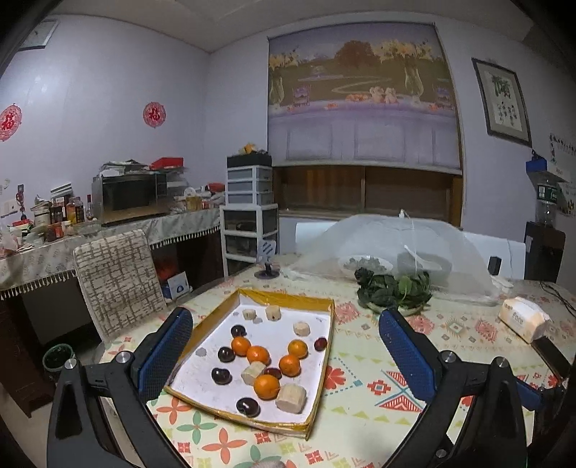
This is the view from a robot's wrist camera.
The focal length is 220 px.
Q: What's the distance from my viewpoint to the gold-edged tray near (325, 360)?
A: 28.7 cm.
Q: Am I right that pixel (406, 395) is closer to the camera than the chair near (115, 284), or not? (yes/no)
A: Yes.
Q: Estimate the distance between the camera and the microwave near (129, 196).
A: 105.7 cm.
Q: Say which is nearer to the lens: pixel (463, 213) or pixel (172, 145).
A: Pixel (463, 213).
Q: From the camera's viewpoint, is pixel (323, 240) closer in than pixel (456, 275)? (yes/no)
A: No.
